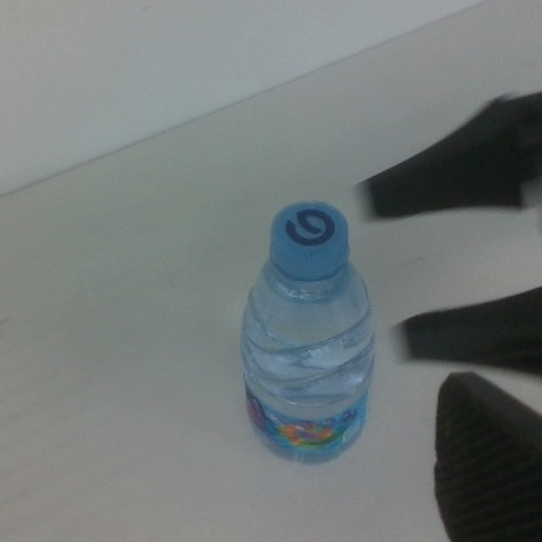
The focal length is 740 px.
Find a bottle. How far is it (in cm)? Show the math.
Location: (307, 337)
Opposite edges: (242, 331), (373, 331)
Size in pixels = 373 - 242 = 131 px
Real size ≈ 6.1 cm
Distance = focal length · real size / size in pixels = 740 · 6.1 / 131 = 34.5 cm
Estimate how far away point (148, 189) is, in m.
0.576
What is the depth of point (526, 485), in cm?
9.2
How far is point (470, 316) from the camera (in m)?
0.258
